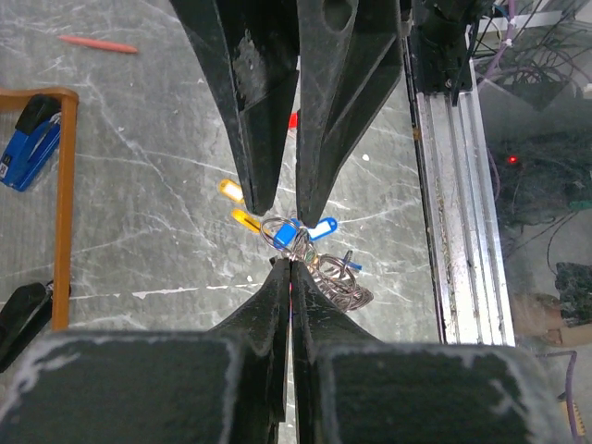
Find the depth of the spot at x=463, y=328. (in inches) Digits only.
19.2
Report the depth value at the spot at x=577, y=418. (in inches) Digits only.
18.4
How far away does the spot at x=510, y=264 sit from the point where this was shot? (in inches) Digits only.
19.7
Work out which of the spot at x=300, y=169 and the spot at x=197, y=100 is closer to the camera.
spot at x=300, y=169
Could you estimate how far the spot at x=529, y=252 is from the camera? (in inches) Digits only.
19.7
